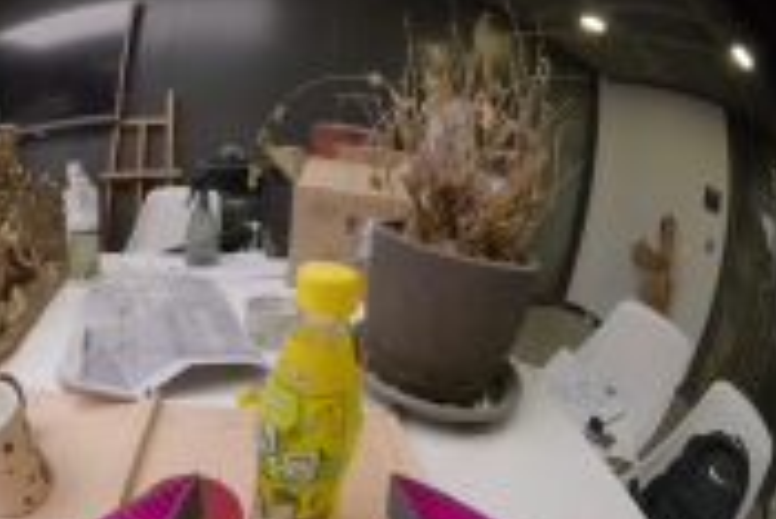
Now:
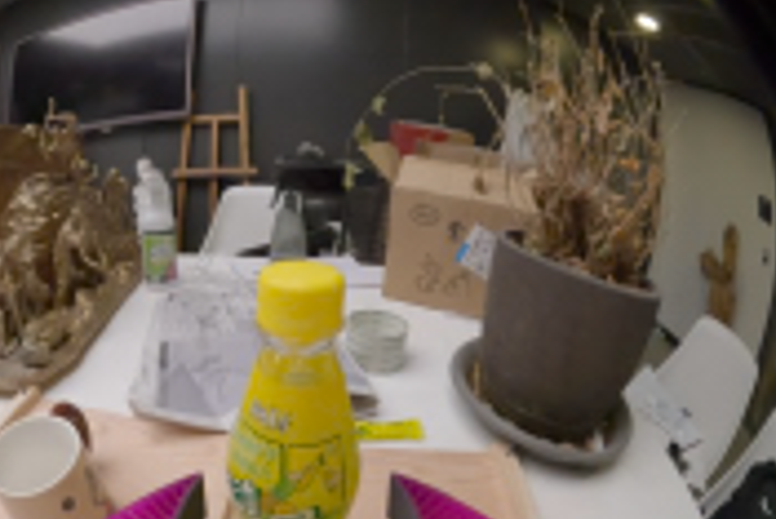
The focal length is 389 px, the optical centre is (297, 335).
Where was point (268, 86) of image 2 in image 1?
[196, 90]
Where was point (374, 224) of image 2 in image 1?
[286, 221]
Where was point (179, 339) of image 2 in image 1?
[101, 326]
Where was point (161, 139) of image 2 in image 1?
[91, 143]
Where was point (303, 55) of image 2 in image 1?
[232, 59]
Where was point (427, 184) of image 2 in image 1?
[327, 182]
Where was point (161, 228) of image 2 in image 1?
[87, 229]
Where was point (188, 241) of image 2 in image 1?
[114, 241]
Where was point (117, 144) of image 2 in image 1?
[49, 148]
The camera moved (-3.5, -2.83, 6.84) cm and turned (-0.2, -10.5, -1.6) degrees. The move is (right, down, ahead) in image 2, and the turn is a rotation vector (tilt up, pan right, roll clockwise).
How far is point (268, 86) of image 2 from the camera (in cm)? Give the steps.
Same point in image 1: (196, 90)
Lens distortion: too large to triangulate
Depth by eye ≈ 199.9 cm
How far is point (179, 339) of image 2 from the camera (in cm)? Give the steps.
Same point in image 1: (101, 326)
Lens distortion: too large to triangulate
Depth by eye ≈ 53.7 cm
